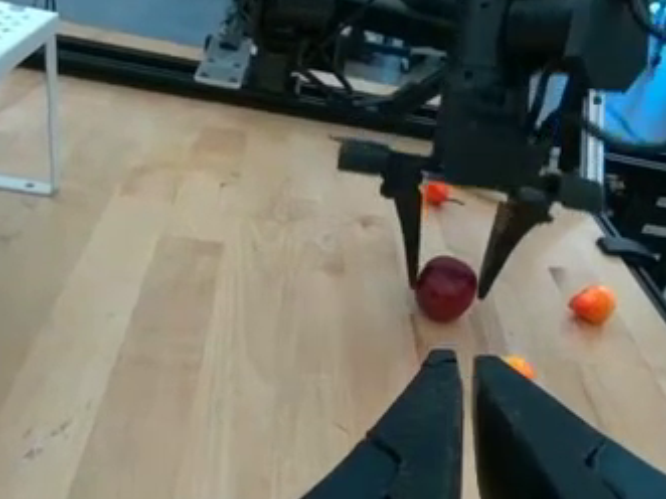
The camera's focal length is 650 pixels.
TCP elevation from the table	0.211 metres
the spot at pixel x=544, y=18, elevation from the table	0.218 metres
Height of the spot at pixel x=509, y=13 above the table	0.212 metres
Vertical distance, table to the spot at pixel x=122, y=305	0.000 metres
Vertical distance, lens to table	0.282 metres
